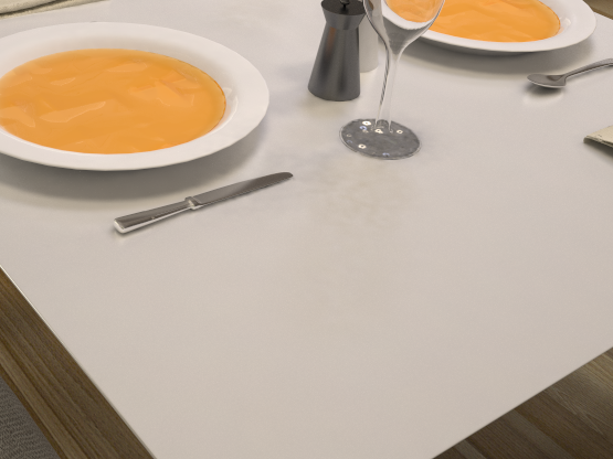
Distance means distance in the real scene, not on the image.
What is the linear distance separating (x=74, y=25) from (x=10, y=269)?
41 centimetres

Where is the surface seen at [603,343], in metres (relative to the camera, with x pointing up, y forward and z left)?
(-0.09, 0.77, -0.23)

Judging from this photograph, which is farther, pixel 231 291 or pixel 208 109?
pixel 208 109

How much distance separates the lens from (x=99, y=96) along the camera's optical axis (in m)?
0.97

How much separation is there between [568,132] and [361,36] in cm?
25

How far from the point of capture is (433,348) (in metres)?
0.74

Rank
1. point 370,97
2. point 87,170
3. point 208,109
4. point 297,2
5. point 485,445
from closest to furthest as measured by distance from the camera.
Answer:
point 87,170 < point 208,109 < point 370,97 < point 297,2 < point 485,445

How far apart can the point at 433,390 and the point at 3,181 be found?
42 cm

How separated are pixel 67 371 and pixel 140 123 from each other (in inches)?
36.6

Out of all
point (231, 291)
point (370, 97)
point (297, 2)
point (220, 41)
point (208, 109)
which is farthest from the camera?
point (297, 2)

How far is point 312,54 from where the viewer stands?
1153mm

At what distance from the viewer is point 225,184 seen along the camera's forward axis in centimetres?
90

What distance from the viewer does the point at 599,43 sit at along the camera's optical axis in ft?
4.17

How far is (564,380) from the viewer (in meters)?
1.88

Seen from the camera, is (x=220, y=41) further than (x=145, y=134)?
Yes

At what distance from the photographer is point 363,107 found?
1053 mm

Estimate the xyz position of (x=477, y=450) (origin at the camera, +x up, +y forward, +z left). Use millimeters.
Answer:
(-369, 1711, -287)

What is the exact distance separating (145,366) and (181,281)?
10 centimetres

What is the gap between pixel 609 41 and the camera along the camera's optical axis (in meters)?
1.28

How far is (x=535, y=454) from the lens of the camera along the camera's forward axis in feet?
5.64

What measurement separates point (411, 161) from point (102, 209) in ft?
1.02

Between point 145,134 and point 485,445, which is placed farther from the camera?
point 485,445

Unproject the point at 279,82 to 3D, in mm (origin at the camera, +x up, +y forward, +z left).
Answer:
(165, 1084, 30)
